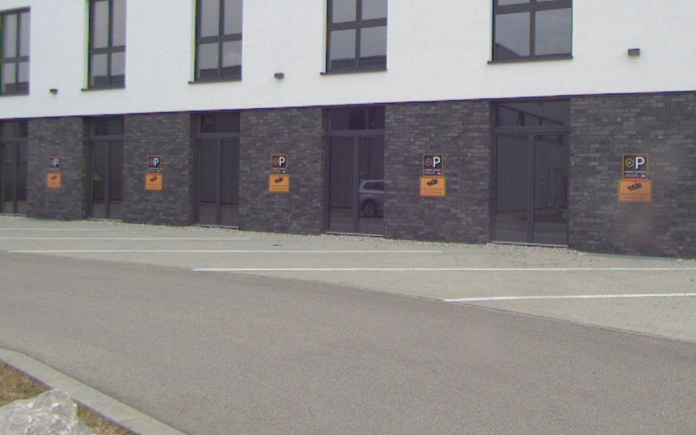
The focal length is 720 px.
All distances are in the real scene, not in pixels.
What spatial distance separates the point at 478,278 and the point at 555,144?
222 inches

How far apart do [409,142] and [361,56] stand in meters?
2.37

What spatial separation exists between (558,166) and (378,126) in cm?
409

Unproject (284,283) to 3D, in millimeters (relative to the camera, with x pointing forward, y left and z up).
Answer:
(9203, 780, -785)

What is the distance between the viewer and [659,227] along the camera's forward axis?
1282 centimetres

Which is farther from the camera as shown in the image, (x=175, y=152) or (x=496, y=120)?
(x=175, y=152)

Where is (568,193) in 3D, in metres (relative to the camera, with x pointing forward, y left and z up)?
(13.67, -4.27, 0.44)

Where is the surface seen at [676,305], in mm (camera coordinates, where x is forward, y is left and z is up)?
(7647, -3567, -920)

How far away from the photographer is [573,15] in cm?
1342

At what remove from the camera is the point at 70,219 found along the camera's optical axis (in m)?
19.5

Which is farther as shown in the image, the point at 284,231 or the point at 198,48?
the point at 198,48

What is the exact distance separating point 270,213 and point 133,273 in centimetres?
768

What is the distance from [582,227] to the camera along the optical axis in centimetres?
1355

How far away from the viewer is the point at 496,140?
48.9ft

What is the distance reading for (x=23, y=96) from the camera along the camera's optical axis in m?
22.1

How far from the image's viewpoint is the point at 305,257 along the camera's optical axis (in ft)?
38.3

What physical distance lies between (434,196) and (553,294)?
695 centimetres

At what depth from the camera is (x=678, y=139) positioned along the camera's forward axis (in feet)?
41.2

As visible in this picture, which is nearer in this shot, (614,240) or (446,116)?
(614,240)

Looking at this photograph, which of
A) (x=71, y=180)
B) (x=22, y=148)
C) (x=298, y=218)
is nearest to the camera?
(x=298, y=218)

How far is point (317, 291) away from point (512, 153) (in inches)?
295

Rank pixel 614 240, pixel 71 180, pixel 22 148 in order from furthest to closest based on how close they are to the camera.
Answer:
pixel 22 148, pixel 71 180, pixel 614 240

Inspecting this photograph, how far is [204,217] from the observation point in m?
18.8
